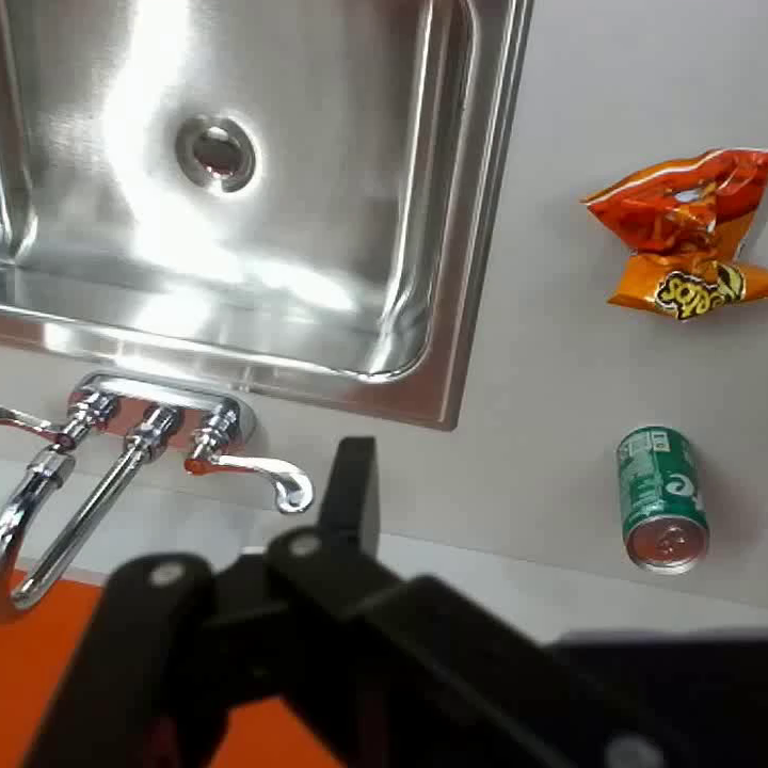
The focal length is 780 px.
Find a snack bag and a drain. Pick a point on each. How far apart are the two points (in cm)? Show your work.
Snack bag: at (676, 209), depth ≈ 45.4 cm
Drain: at (212, 142), depth ≈ 63.6 cm
Gap across the image ≈ 33.7 cm
Depth gap = 63.6 - 45.4 = 18.2 cm
Distance = sqrt(gap across the image^2 + depth gap^2) = sqrt(33.7^2 + 18.2^2) = 38.3 cm
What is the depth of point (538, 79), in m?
0.48
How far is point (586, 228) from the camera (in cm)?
52.0
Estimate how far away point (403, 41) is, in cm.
56.7
